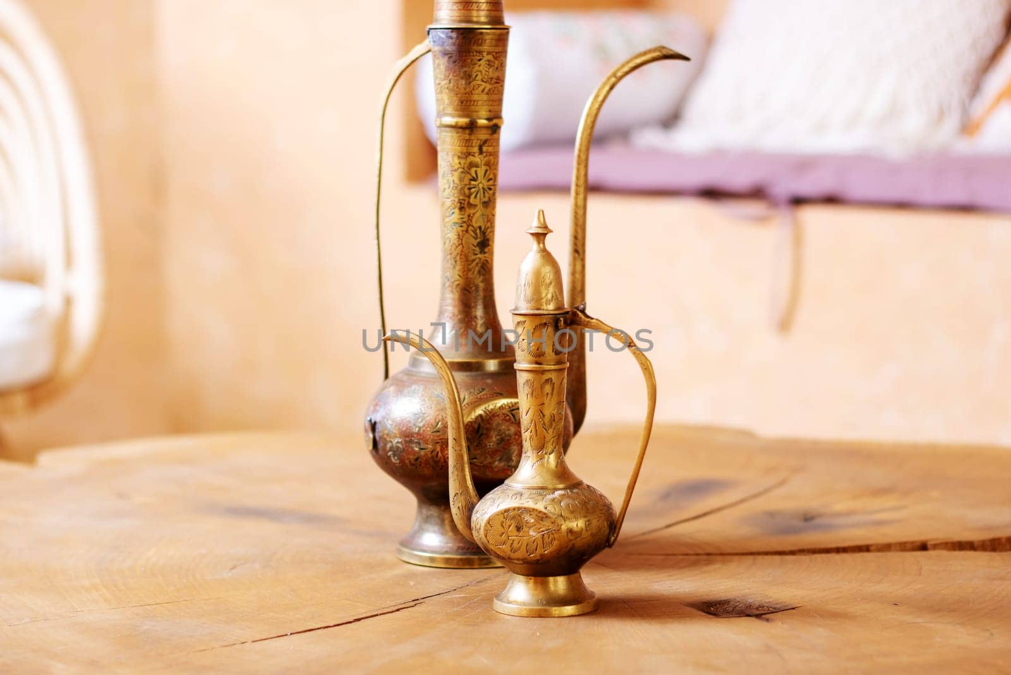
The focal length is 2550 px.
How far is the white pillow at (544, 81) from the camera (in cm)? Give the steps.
Edges: (415, 97), (707, 50)
Actual size ≈ 33.8 cm
Apparent size = √((707 - 415)² + (97 - 50)²) = 296 px
Depth = focal length · actual size / apparent size = 2550 · 33.8 / 296 = 291.2 cm
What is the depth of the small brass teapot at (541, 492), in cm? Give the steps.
Edges: (539, 211), (564, 616)
Actual size ≈ 17.6 cm
Apparent size = √((564 - 539)² + (616 - 211)²) = 406 px
Depth = focal length · actual size / apparent size = 2550 · 17.6 / 406 = 110.5 cm
